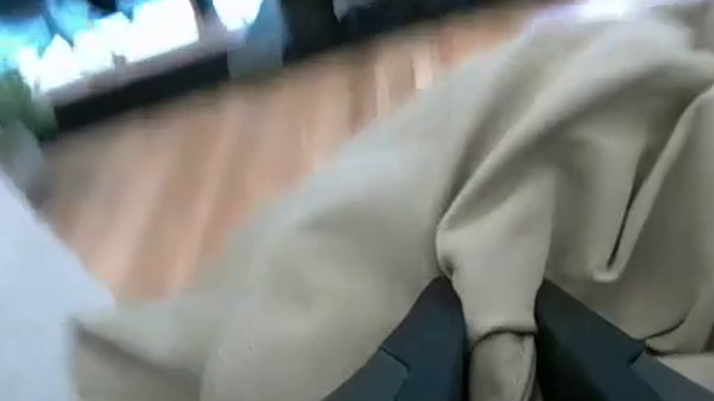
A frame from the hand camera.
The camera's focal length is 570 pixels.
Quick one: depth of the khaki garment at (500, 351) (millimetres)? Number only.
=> 82
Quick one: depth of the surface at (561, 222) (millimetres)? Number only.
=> 111
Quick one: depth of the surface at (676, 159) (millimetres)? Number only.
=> 110
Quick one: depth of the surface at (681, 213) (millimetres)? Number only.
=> 108
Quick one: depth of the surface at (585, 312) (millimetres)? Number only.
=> 83
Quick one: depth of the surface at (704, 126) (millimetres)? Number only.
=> 107
